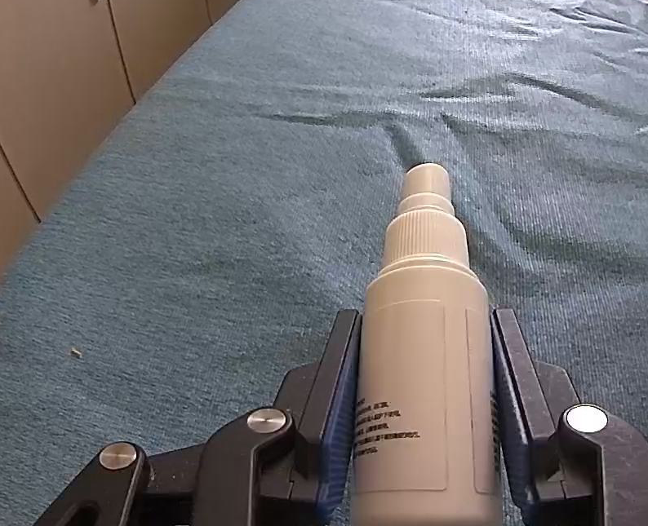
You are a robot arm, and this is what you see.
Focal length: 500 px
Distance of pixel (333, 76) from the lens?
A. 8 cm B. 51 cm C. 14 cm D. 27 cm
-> D. 27 cm
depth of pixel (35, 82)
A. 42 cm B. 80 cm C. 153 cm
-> B. 80 cm
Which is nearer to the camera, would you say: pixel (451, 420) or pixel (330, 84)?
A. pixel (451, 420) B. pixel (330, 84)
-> A. pixel (451, 420)
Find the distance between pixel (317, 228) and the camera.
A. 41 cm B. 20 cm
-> B. 20 cm
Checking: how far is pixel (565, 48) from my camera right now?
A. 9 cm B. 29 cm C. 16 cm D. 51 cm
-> B. 29 cm
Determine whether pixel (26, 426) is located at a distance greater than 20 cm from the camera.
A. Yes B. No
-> B. No
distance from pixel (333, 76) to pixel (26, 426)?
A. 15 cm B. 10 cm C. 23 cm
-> C. 23 cm
